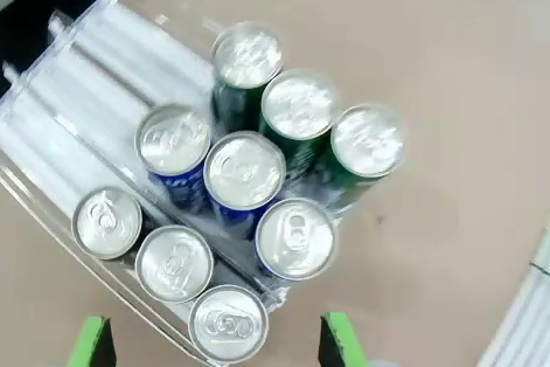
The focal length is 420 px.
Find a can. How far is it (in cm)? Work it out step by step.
Pixel: (228, 324)
Edges: (188, 323), (267, 323)
Size in the image = 267 - 188 = 79 px
Real size ~ 5.2 cm
Distance = focal length * real size / size in the image = 420 * 5.2 / 79 = 27.6 cm
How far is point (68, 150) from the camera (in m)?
0.42
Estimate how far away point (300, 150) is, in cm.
28.8
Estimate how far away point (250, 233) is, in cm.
34.3
